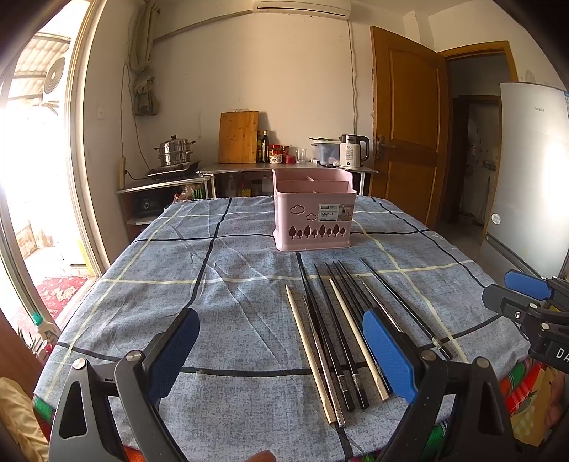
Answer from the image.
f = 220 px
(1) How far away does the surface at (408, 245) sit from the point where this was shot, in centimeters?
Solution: 41.3 cm
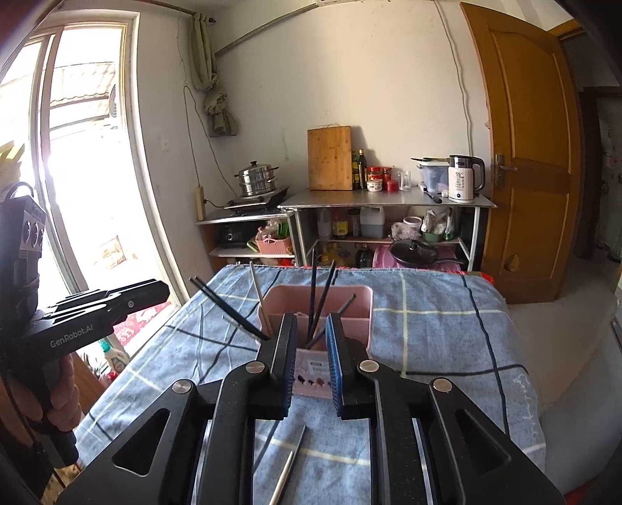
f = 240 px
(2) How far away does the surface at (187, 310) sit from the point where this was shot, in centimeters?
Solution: 55.6 cm
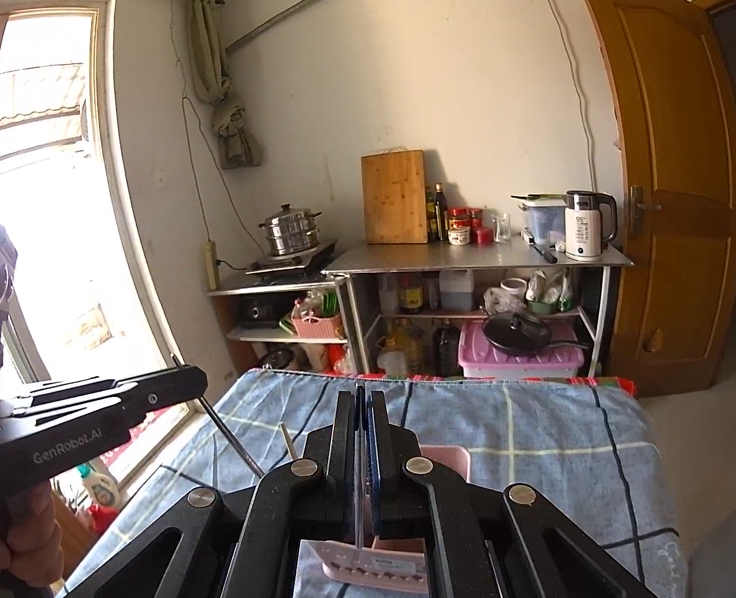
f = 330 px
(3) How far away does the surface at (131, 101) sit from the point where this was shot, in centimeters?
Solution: 97.0 cm
